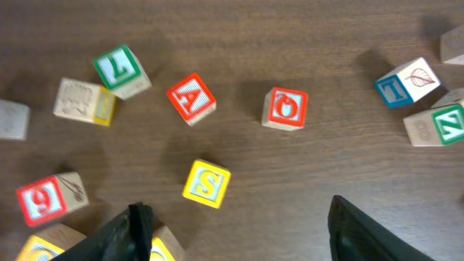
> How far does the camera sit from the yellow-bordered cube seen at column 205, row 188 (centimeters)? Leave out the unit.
19
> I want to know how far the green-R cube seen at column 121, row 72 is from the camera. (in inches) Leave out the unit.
7
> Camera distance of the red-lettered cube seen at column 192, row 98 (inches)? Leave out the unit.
8
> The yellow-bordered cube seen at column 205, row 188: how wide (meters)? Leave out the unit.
0.03
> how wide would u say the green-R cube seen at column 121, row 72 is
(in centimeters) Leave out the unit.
3
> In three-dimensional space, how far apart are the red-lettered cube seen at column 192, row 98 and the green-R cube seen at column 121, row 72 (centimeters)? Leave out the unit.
6
